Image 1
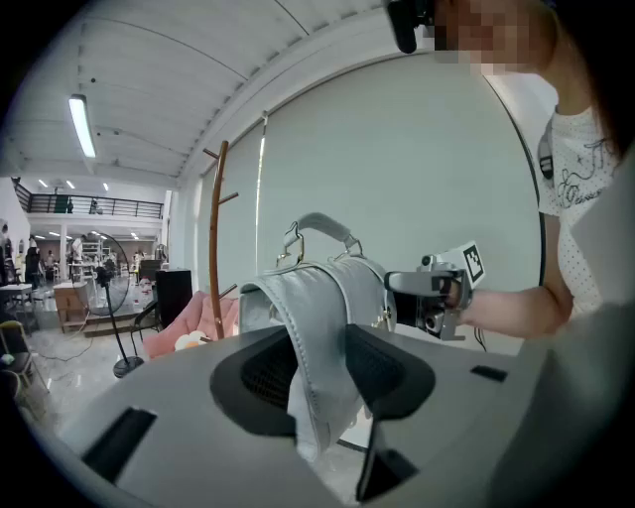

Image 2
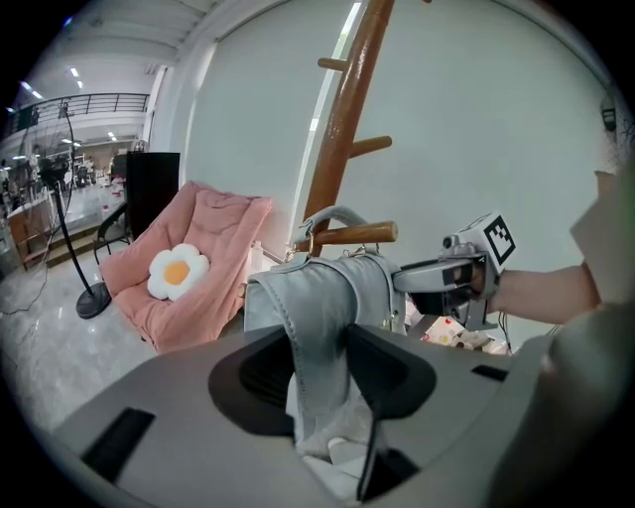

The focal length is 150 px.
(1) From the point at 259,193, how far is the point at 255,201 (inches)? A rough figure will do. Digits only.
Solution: 7
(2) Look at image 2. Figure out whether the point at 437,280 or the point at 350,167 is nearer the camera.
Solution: point at 437,280
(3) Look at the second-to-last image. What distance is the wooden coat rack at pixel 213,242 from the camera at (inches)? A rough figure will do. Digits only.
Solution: 20
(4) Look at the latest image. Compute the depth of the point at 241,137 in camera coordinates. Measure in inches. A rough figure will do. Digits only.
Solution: 30
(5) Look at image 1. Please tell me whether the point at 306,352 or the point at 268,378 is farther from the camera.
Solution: point at 306,352
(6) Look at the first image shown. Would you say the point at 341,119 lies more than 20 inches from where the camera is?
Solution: Yes
